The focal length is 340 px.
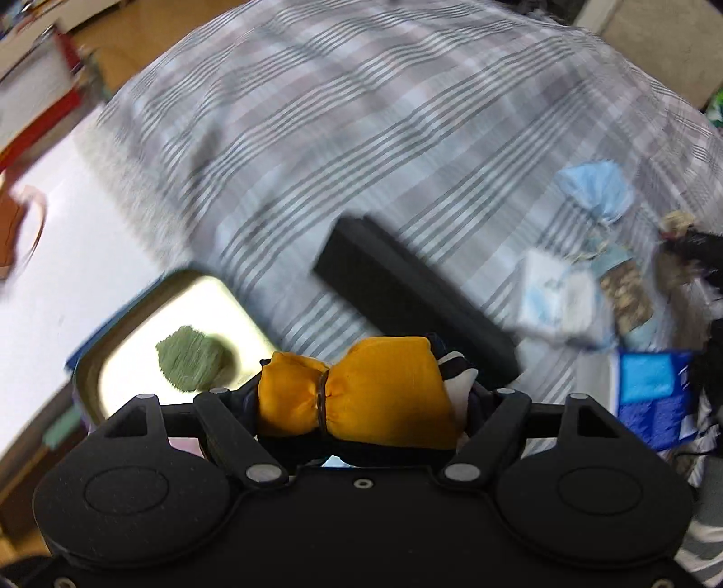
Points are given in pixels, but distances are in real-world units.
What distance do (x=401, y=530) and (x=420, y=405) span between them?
0.05m

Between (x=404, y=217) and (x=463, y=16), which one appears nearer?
(x=404, y=217)

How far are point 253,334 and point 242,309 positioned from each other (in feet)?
0.09

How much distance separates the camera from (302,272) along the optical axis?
26.2 centimetres

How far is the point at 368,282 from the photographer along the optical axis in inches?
8.85

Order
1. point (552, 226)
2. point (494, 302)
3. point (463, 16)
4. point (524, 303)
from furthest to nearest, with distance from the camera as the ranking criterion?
point (463, 16), point (552, 226), point (494, 302), point (524, 303)

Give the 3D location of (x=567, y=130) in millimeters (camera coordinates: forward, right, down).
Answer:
(359, 276, -223)

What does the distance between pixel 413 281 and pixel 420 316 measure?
24 millimetres

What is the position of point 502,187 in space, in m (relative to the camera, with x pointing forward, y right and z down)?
(0.305, 0.137, -0.107)

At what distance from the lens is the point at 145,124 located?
0.32 metres

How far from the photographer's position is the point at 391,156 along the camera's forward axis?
0.30 m

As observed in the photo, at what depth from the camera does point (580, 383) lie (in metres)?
0.24

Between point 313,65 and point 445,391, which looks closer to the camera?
point 445,391

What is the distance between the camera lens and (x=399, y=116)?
12.63 inches

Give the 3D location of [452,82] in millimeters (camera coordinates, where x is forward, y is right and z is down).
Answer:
(327, 101, -247)

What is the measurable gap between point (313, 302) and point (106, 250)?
29.3 cm

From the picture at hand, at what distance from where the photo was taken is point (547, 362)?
0.25 meters

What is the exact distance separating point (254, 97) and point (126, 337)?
28.3 cm

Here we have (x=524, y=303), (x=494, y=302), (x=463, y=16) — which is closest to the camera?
(x=524, y=303)

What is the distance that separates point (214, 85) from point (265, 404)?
1.174 ft

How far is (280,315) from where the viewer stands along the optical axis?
0.27 metres

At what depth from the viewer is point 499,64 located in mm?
338

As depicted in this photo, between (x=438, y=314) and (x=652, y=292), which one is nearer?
(x=438, y=314)
